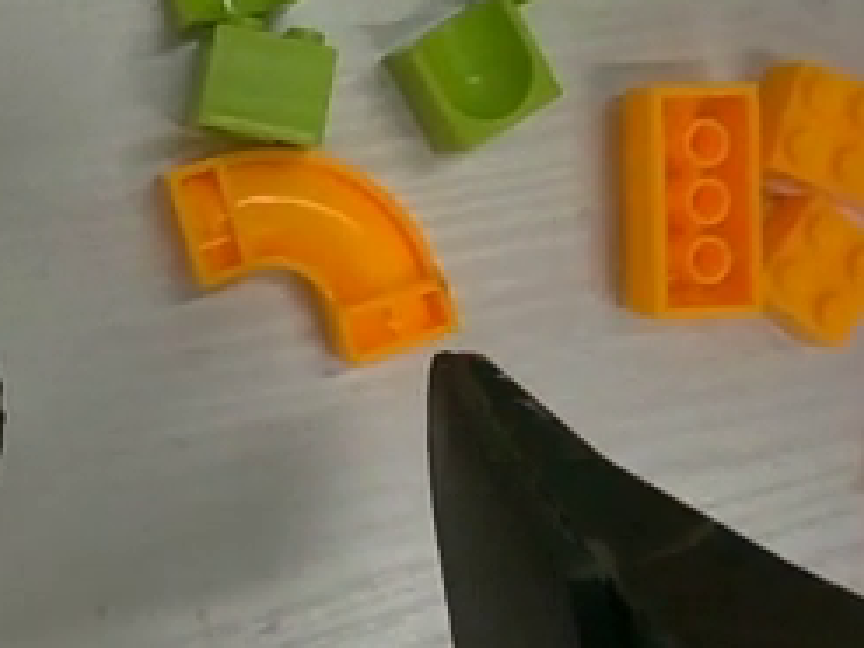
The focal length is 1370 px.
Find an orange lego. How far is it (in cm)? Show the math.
Pixel: (257, 211)
Edge pixels: (168, 172), (456, 316)
Span in pixels = sqrt((456 - 168)^2 + (316 - 172)^2) = 322 px
True span ≈ 4.3 cm
Distance from the camera = focal length * true span / span in pixels = 1370 * 4.3 / 322 = 18.3 cm
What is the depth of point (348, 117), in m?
0.188
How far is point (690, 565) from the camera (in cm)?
8.7
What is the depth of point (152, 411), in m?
0.184
